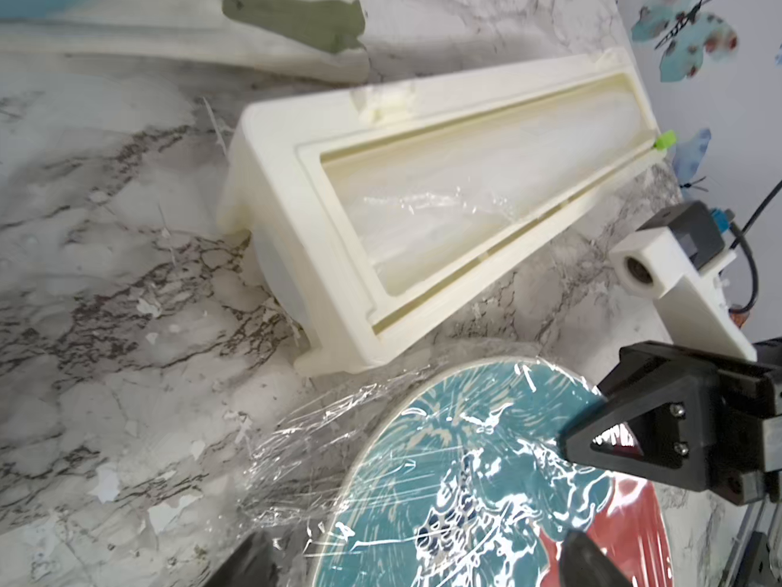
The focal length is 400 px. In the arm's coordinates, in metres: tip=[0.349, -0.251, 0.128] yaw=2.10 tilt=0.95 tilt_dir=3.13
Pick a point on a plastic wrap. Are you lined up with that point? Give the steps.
Plastic wrap: pixel (329, 444)
Going straight down, the gripper lands at: (270, 504)
Error right in the picture: about 0.027 m
Error up in the picture: about 0.025 m
Picture right, in the arm's axes = (cos(yaw), sin(yaw)) = (cos(2.10), sin(2.10)) = (-0.505, 0.863)
Picture up, in the arm's axes = (-sin(yaw), cos(yaw)) = (-0.863, -0.505)
Move = error right * picture right + error up * picture up = 0.027 * (-0.505, 0.863) + 0.025 * (-0.863, -0.505) = (-0.035, 0.011) m
New position = tip + move = (0.349, -0.251) + (-0.035, 0.011) = (0.314, -0.240) m
Length of the move = sqrt((-0.035)^2 + 0.011^2) = 0.037 m
Lined up (within 0.02 m)? 0.037 >= 0.02, so no
